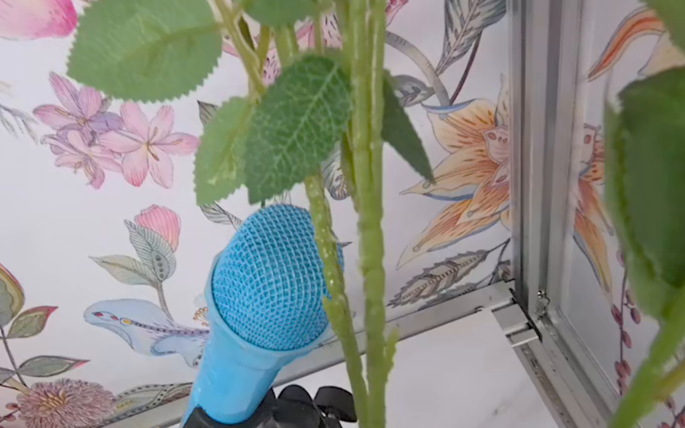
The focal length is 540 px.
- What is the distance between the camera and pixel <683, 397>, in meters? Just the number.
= 0.37
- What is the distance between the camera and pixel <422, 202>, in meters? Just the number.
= 0.46
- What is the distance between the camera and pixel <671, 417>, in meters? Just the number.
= 0.39
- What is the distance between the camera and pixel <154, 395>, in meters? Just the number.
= 0.52
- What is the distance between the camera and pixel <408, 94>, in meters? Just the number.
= 0.40
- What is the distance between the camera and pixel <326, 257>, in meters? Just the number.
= 0.16
